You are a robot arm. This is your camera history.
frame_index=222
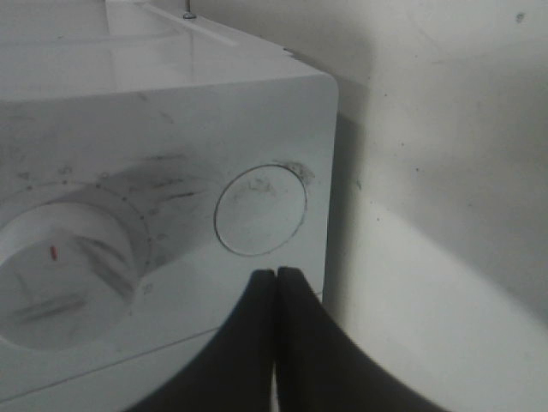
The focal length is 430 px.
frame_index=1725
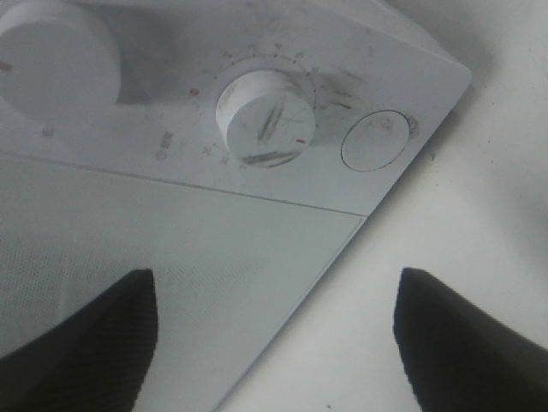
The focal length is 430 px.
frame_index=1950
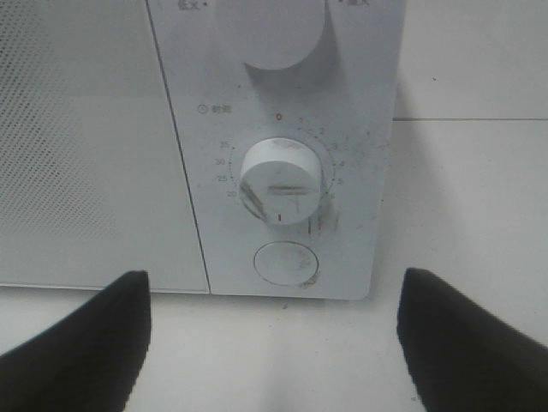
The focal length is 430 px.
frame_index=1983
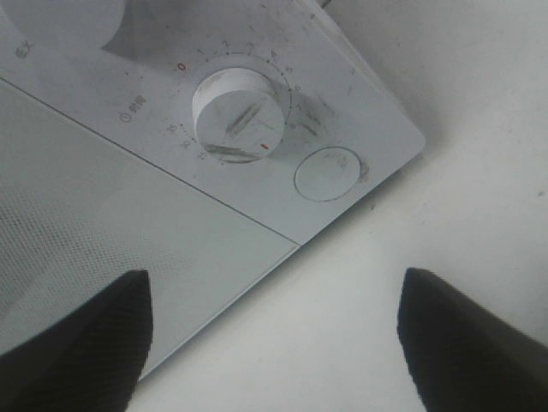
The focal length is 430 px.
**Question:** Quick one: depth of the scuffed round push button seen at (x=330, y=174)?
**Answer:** 0.217 m

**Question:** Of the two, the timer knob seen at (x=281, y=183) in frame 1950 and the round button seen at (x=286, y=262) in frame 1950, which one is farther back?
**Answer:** the round button

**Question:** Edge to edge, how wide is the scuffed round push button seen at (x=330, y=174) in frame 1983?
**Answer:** 0.034 m

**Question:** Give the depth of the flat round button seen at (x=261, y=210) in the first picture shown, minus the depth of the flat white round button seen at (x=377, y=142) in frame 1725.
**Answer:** -0.055 m

